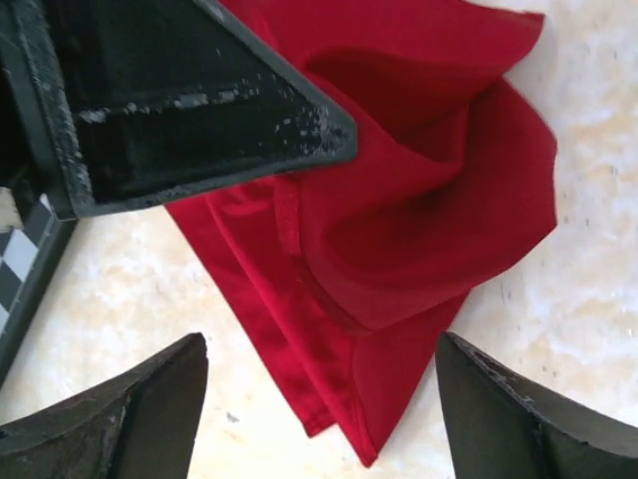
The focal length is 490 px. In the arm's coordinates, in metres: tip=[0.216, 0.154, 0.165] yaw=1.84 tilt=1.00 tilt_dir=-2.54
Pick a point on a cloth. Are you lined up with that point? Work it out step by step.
Cloth: pixel (318, 259)
Spot straight below the gripper: (437, 321)
Gap right in the image: about -0.007 m
Gap up in the image: about 0.026 m
Image right, in the arm's axes = (cos(yaw), sin(yaw)) = (cos(1.84), sin(1.84)) = (-0.266, 0.964)
Image up, in the arm's axes = (-sin(yaw), cos(yaw)) = (-0.964, -0.266)
Move = gap right * image right + gap up * image up = -0.007 * (-0.266, 0.964) + 0.026 * (-0.964, -0.266) = (-0.023, -0.014) m
New position = tip + move = (0.216, 0.154) + (-0.023, -0.014) = (0.193, 0.140) m
Length of the move = sqrt((-0.023)^2 + (-0.014)^2) = 0.027 m
Lined up (within 0.02 m)? 0.027 >= 0.02, so no
